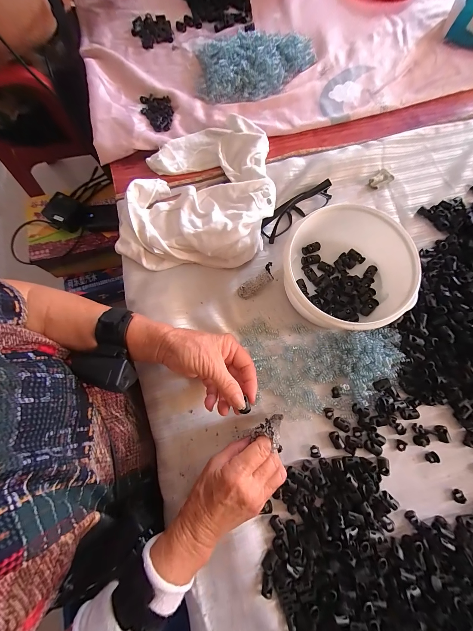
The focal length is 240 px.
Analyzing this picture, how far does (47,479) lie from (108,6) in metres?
1.021

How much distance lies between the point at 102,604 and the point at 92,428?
0.155m

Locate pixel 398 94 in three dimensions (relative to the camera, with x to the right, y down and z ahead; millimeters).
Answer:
(296, -404, 449)

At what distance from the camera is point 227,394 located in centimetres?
27.1

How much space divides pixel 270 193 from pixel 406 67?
42.1 centimetres

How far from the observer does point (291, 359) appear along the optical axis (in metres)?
0.342

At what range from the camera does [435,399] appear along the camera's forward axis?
0.322 m

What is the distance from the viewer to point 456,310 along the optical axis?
329 millimetres

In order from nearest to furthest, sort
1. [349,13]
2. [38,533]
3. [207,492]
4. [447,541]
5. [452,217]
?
[38,533], [207,492], [447,541], [452,217], [349,13]

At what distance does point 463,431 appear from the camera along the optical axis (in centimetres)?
32.3

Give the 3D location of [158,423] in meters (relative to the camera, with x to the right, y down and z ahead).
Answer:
(-0.105, 0.145, 0.329)

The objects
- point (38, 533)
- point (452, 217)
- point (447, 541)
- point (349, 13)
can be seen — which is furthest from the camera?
point (349, 13)

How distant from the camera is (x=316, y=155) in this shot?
41.4 cm

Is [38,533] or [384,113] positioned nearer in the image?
[38,533]

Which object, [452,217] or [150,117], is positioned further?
[150,117]

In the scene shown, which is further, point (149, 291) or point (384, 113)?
point (384, 113)

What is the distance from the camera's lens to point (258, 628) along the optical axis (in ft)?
0.894

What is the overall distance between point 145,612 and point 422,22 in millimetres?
1025

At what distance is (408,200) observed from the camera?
403 mm

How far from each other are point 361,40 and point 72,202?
0.785 m

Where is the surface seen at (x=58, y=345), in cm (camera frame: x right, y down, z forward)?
(-21.6, 3.6, 29.7)

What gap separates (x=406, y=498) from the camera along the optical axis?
0.307m

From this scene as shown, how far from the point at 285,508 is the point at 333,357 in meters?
0.199
